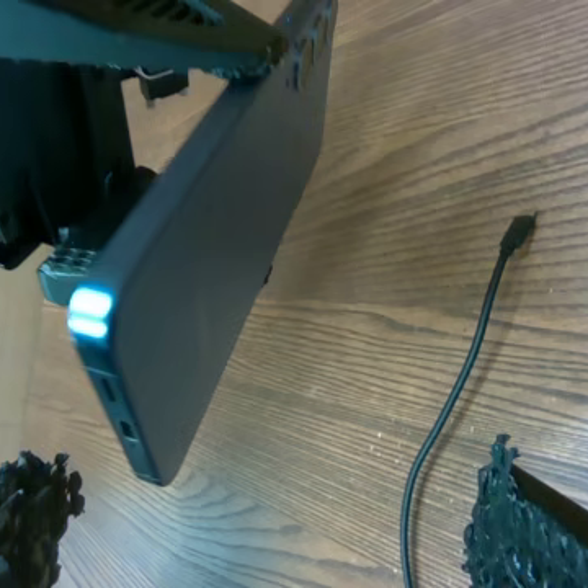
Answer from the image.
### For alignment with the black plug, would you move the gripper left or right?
right

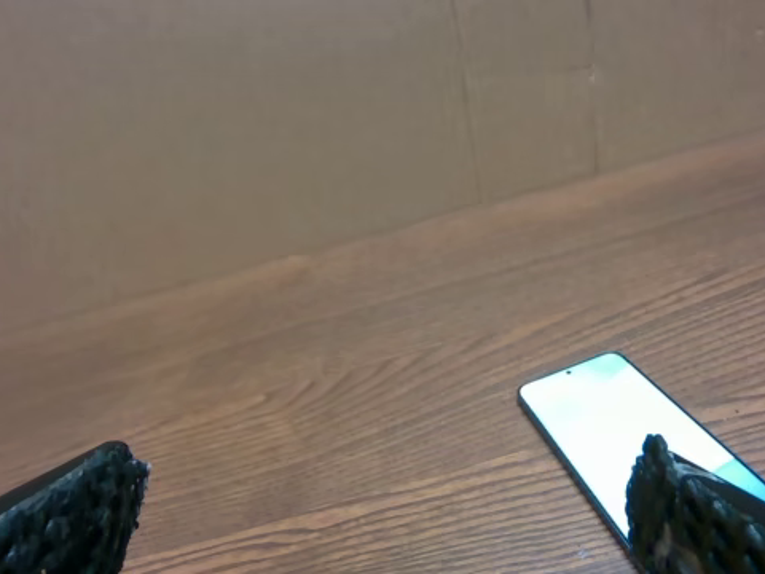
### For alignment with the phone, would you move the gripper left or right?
right

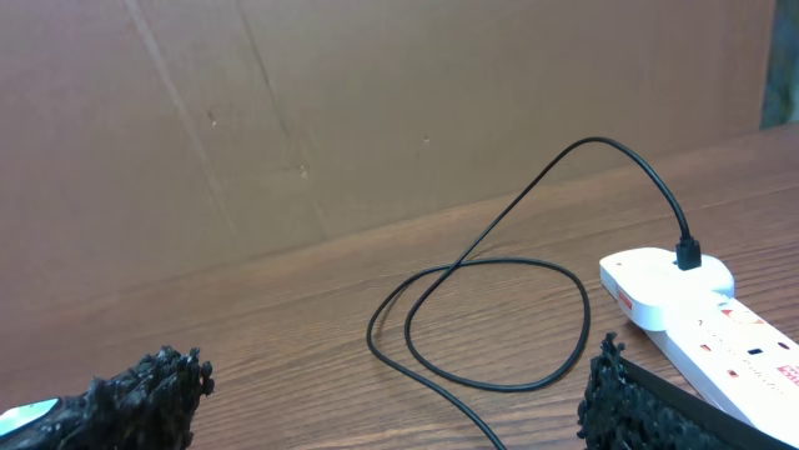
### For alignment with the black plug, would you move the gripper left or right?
right

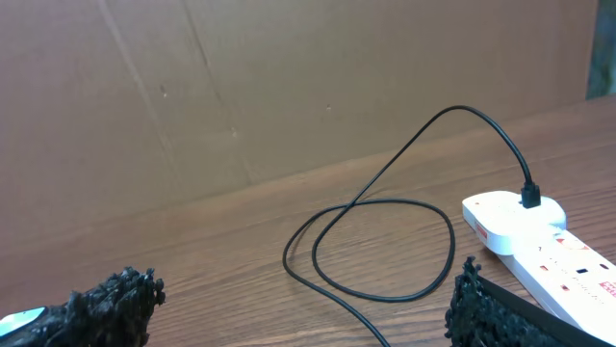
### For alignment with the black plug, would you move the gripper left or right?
right

